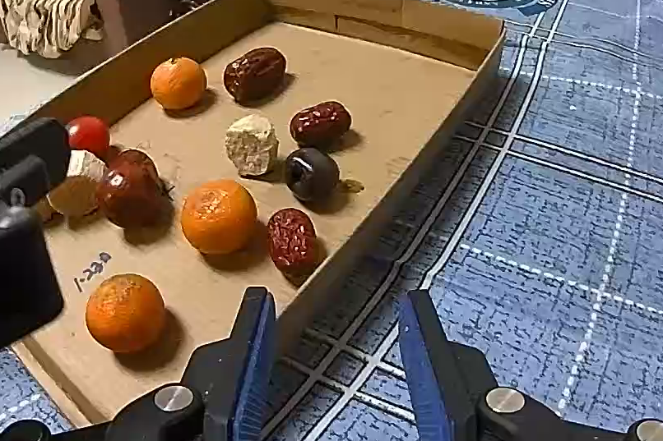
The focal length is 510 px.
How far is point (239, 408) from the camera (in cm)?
7.7
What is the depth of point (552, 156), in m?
0.257
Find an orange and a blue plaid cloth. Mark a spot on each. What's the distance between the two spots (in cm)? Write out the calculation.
Orange: pixel (218, 218), depth ≈ 20.4 cm
Blue plaid cloth: pixel (648, 236), depth ≈ 20.9 cm
Difference across the image ≈ 20.0 cm
Depth difference = 20.9 − 20.4 = 0.5 cm
Straight-line distance = √(difference across the image² + depth difference²) = √(20.0² + 0.5²) = 20.0 cm
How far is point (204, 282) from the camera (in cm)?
20.8
